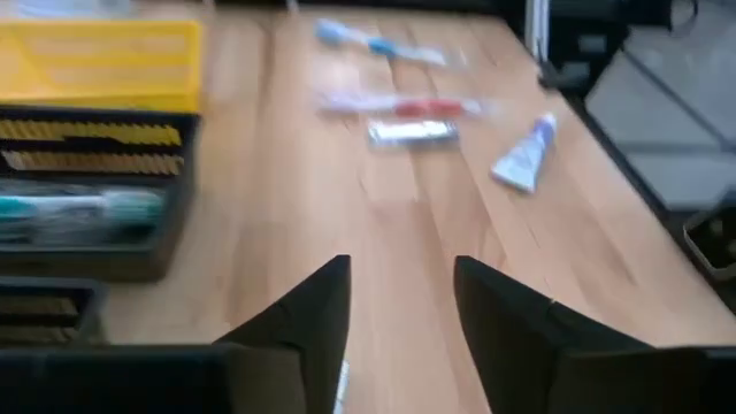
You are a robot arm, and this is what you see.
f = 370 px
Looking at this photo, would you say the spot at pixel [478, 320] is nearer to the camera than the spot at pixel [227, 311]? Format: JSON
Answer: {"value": true}
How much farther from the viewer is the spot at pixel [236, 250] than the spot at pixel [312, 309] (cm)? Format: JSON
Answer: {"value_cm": 17.4}
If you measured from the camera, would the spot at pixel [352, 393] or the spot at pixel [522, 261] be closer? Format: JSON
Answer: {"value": "spot at pixel [352, 393]"}
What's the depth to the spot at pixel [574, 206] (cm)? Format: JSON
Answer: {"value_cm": 31.0}
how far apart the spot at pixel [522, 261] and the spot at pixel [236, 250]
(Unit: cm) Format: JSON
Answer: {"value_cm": 20.0}
